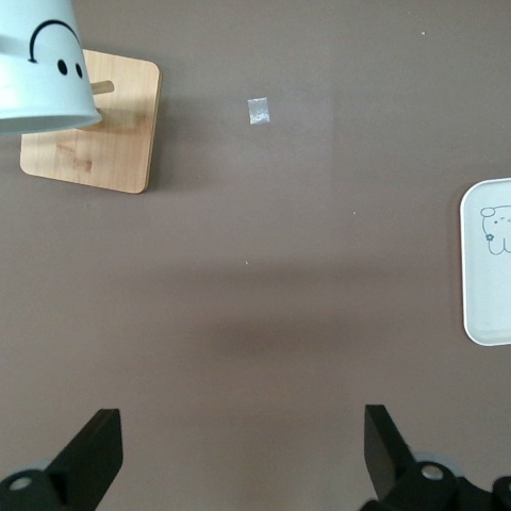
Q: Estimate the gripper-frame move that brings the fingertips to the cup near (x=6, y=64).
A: 5.7 inches to the left, 6.7 inches up, 3.5 inches forward.
